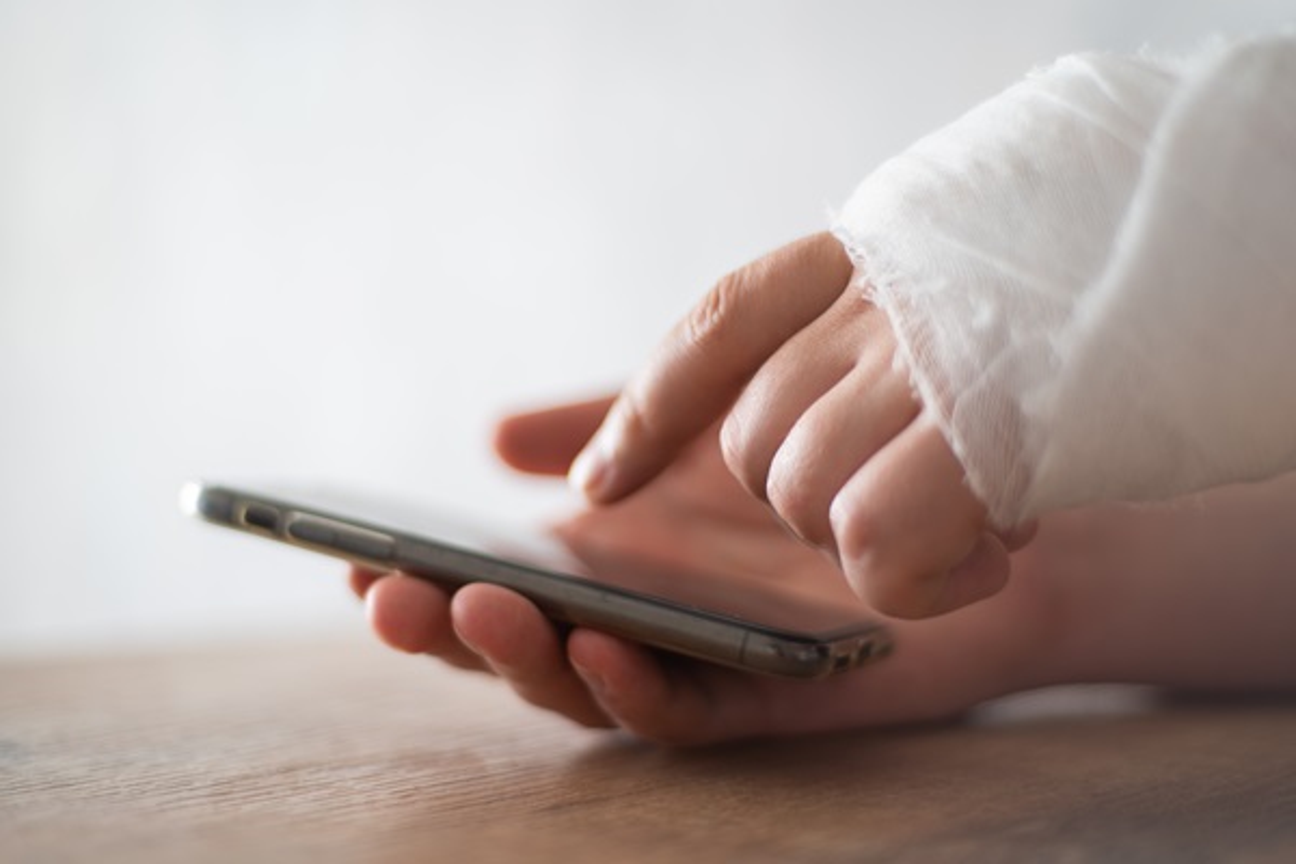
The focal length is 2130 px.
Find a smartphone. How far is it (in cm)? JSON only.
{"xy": [571, 579], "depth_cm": 38.4}
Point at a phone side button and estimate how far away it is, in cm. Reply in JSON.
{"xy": [340, 536], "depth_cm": 39.5}
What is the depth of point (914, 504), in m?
0.329
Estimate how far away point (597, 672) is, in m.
0.394
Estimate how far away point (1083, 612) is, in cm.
45.6
